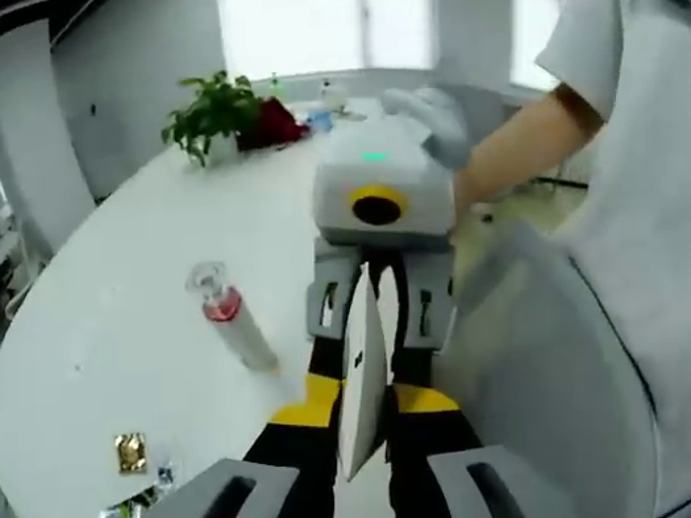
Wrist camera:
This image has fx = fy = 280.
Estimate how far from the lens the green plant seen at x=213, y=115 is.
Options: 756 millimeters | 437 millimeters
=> 756 millimeters
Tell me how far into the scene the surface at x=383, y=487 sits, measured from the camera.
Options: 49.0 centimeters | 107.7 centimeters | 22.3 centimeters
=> 22.3 centimeters
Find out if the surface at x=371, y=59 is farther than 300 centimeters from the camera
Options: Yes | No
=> No
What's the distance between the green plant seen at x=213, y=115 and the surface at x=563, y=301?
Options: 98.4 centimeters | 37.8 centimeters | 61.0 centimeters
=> 98.4 centimeters
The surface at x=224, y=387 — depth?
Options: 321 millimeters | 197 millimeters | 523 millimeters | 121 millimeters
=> 321 millimeters
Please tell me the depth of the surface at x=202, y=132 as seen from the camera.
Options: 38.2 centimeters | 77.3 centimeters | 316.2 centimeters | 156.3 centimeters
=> 77.3 centimeters
